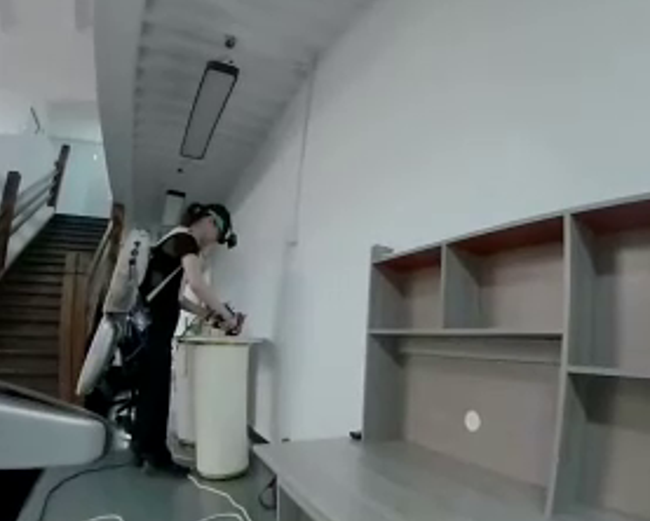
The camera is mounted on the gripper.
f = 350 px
Query: If you stretched a string from the surface at <355, 57> straight to the surface at <245, 491>, how long would it be (centimeters)?
Result: About 220 cm
Query: If you stretched a string from the surface at <287, 48> straight to the surface at <512, 423>, how long would it be (centimeters)?
Result: About 252 cm
Query: If you stretched a string from the surface at <296, 226> straight to the surface at <306, 374>, how long would it be (centimeters)?
Result: About 84 cm
Query: How far is the surface at <540, 386> from me, looking through this camera (centimeters)?
Result: About 61 cm
Query: Is the surface at <287, 48> more than 460 cm from where the picture was taken?
Result: No
